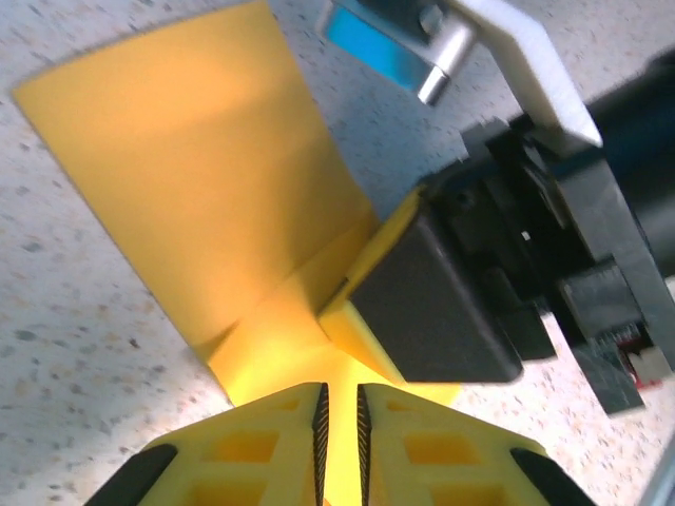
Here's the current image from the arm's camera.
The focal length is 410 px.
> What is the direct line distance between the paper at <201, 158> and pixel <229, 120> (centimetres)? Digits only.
2.0
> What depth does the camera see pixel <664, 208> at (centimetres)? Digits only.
9.6
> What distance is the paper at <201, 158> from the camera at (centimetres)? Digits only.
15.2
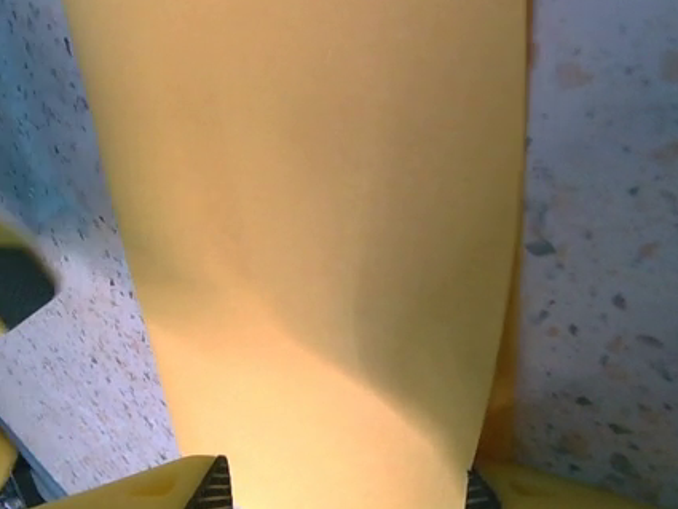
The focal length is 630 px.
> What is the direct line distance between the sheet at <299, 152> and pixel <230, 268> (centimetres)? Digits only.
3.4
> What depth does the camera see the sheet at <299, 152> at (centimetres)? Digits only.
8.9
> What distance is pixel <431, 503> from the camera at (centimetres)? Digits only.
10.1
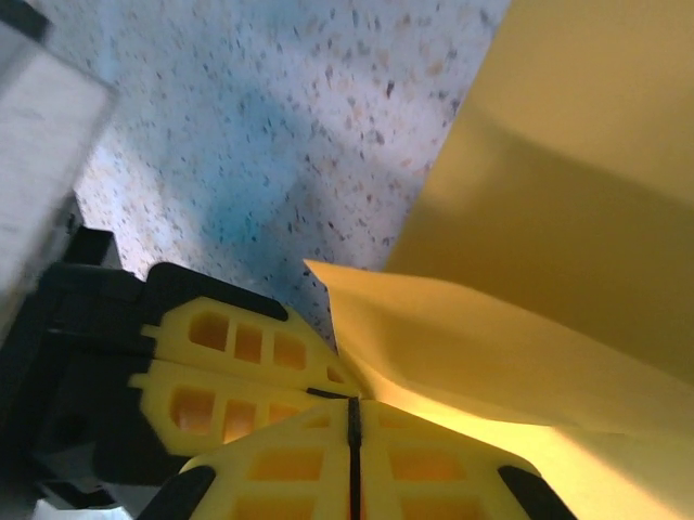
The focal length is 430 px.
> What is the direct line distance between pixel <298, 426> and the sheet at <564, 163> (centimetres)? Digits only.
7.1
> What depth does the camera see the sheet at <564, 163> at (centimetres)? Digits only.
8.3
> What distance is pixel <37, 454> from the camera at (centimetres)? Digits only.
7.8
